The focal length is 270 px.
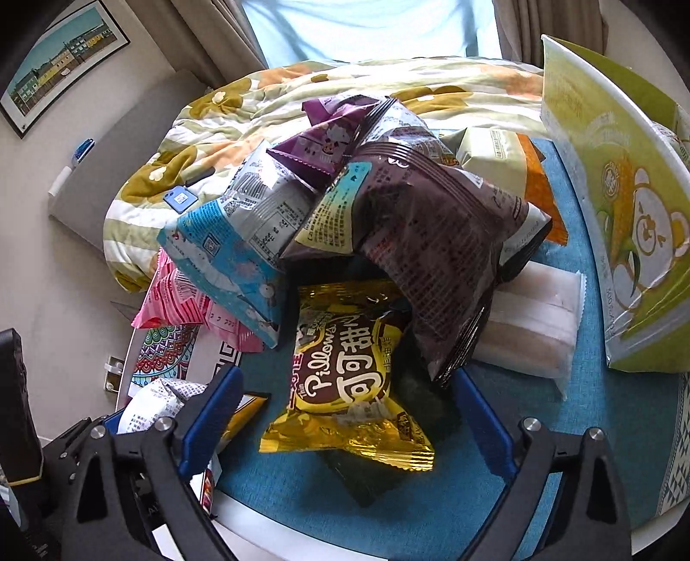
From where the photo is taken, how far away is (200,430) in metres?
0.067

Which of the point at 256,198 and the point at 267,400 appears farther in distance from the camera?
the point at 267,400

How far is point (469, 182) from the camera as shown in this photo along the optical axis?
0.280 ft

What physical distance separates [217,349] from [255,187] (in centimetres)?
13.9

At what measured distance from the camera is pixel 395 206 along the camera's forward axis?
88 mm

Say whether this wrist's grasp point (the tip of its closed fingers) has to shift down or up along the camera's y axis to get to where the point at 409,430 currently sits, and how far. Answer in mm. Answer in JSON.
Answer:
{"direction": "down", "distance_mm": 28}

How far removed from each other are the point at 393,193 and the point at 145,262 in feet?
2.680

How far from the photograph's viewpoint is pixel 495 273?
9.8 cm

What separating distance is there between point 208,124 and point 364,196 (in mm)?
1038

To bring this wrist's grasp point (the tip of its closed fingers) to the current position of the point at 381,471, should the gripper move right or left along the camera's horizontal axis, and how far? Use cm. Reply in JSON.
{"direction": "right", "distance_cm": 2.0}

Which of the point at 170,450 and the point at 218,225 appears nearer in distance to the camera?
the point at 170,450

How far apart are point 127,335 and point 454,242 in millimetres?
1243

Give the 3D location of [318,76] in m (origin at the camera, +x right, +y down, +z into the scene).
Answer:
(-0.098, -0.779, 0.714)

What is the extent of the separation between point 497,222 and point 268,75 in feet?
3.926

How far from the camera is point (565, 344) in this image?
0.097 m

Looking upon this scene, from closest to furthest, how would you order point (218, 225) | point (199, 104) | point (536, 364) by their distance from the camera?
point (536, 364), point (218, 225), point (199, 104)

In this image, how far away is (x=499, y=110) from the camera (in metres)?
0.424

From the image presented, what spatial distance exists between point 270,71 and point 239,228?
1.157 metres

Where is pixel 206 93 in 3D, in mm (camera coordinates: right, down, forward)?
(-760, -1095, 988)

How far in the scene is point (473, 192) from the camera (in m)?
0.085

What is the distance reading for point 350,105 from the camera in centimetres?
13.7

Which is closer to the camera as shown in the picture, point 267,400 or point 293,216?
point 293,216

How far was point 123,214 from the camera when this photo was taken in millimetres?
607

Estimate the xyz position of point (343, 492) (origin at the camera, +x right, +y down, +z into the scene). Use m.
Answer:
(-0.001, 0.121, 0.130)

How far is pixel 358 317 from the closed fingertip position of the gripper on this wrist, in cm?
2.6

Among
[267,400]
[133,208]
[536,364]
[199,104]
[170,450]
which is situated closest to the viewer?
[170,450]

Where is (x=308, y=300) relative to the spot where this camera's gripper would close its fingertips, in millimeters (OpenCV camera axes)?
(-22, -33, 25)
